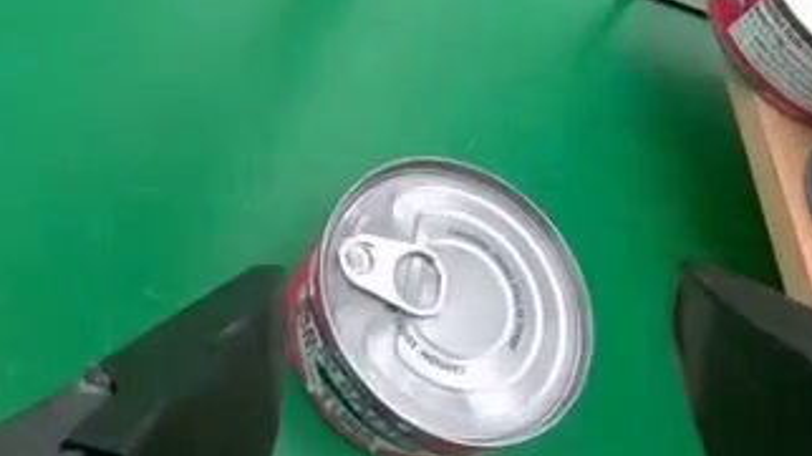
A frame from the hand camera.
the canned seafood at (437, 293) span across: 8.1 centimeters.
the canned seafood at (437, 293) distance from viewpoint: 22.6 centimeters.
